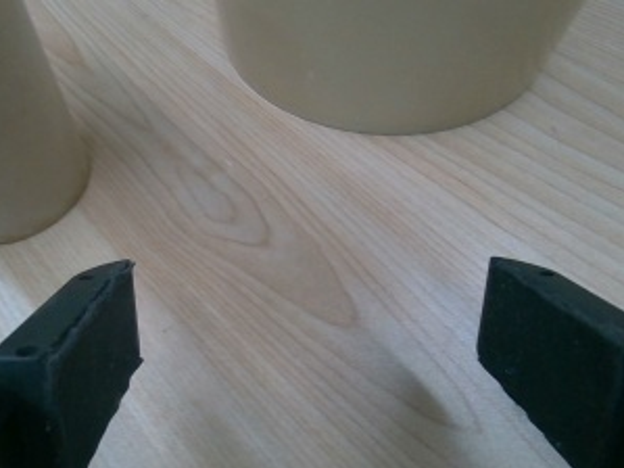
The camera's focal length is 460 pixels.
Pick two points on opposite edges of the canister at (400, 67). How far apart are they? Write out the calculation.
Real span ≈ 11.0 cm
Edge pixels: (234, 67), (541, 67)
Span in the image = 541 − 234 = 307 px
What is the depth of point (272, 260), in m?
0.14
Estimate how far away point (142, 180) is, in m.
0.16
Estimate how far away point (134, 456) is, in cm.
11.2
